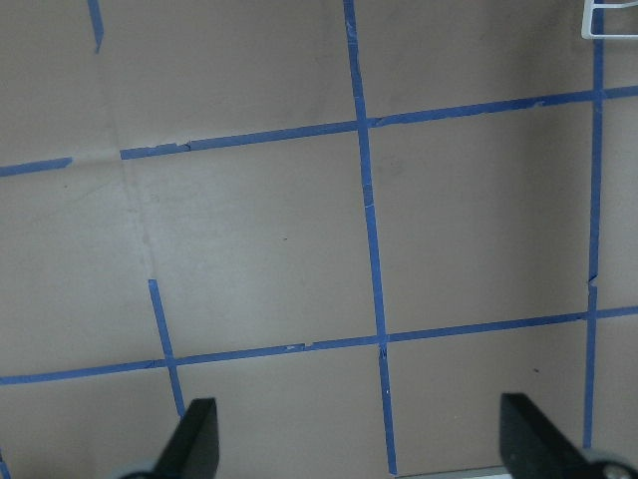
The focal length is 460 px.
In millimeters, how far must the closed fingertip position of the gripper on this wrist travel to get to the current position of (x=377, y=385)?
408

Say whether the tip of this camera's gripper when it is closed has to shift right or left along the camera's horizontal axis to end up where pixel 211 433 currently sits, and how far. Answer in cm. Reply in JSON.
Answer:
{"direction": "left", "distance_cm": 4.5}

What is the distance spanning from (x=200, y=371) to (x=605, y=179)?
49.4cm

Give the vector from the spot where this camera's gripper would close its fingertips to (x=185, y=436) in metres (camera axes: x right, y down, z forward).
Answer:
(-0.047, -0.006, -0.039)

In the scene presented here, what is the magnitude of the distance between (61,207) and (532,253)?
1.674ft

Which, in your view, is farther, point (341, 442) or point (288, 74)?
point (341, 442)

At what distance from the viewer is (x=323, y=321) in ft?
1.73

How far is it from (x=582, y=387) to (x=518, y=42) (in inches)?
15.68

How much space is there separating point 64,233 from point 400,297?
0.37 metres

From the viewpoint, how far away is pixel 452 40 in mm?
451

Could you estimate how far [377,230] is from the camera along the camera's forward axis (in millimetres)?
499

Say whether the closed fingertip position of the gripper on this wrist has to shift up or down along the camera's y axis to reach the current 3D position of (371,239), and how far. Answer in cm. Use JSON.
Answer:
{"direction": "up", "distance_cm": 5.8}

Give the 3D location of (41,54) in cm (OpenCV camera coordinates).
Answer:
(-27.6, -18.2, 45.4)

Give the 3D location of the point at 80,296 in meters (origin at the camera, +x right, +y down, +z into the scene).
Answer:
(-0.270, 0.064, 0.519)

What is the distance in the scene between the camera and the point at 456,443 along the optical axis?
56.9 cm

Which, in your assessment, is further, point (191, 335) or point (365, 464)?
point (365, 464)

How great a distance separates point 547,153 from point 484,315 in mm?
188

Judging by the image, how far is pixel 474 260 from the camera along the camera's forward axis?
0.51 m

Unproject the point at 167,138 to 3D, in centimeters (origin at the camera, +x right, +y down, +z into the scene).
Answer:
(-15.7, -10.4, 47.5)

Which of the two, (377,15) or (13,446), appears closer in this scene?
(377,15)

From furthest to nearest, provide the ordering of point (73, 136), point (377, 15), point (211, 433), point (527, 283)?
1. point (527, 283)
2. point (73, 136)
3. point (377, 15)
4. point (211, 433)

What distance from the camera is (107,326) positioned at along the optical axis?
0.53 metres

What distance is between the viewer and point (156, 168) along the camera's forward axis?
482 millimetres

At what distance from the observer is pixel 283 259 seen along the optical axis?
508 millimetres

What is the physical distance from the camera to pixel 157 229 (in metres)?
0.50

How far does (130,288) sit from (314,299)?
0.21 meters

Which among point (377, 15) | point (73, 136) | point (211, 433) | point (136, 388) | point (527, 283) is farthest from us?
point (136, 388)
